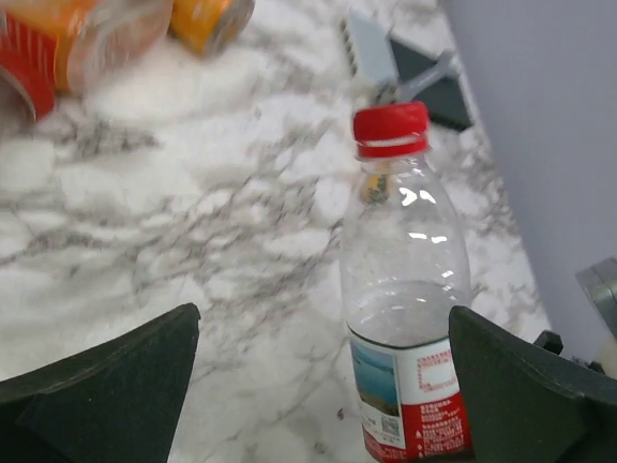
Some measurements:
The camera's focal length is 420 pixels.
Does the orange bottle seen at x=206, y=24 lie within pixel columns width / 2 to width?
=> No.
If the orange bottle seen at x=206, y=24 started tipping sideways toward the red cap seen at x=389, y=131, which side of the orange bottle seen at x=206, y=24, left or right as the camera sees it, would need a brace?
=> Right.
If an editor dragged the two together until they overlapped, respecting occlusion by depth, which of the orange bottle seen at x=206, y=24 or the red cap seen at x=389, y=131 would stay fully visible?
=> The red cap.
